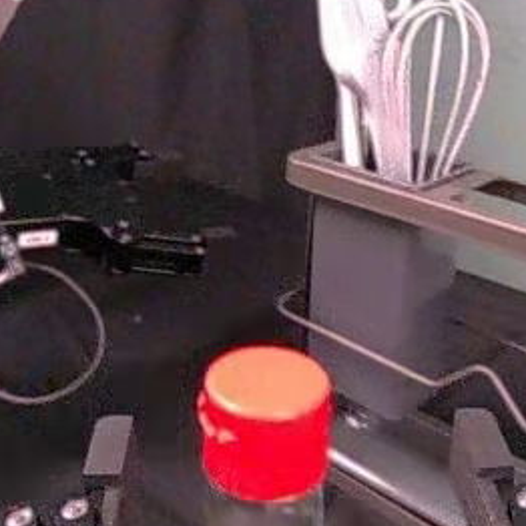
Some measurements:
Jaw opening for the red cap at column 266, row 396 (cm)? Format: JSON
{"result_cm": 2.8}

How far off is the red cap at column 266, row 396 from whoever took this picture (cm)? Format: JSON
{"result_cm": 17.4}

